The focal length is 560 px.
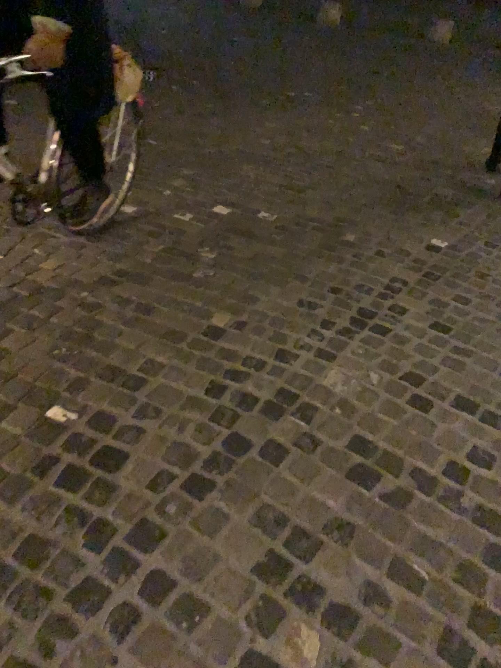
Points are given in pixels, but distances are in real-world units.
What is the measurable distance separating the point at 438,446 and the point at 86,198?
219 cm

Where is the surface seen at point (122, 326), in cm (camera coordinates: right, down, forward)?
(-50, 0, 217)

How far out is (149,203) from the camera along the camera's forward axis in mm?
3275

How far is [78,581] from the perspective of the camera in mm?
1283

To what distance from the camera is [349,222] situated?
3.38 meters

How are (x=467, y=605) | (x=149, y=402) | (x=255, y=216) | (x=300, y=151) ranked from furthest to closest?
(x=300, y=151), (x=255, y=216), (x=149, y=402), (x=467, y=605)

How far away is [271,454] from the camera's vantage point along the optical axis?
66.8 inches

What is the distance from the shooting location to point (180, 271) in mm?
2605

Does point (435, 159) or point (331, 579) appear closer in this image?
point (331, 579)

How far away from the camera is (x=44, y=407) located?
1738mm

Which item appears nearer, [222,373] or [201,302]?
[222,373]

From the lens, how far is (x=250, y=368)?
205cm

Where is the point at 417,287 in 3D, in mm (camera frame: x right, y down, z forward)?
(834, -197, 2756)

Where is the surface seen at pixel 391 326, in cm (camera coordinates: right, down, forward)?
(62, 0, 241)

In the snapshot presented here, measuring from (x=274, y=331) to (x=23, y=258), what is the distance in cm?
121

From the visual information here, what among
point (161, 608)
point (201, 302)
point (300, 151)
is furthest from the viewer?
point (300, 151)

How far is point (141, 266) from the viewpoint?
8.54 ft

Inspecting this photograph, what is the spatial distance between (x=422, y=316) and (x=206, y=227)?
4.18 feet

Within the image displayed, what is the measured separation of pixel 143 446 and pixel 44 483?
29cm

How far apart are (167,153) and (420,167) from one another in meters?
2.03

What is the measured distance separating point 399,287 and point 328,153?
2.22 m

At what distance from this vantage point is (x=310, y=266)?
2812 millimetres
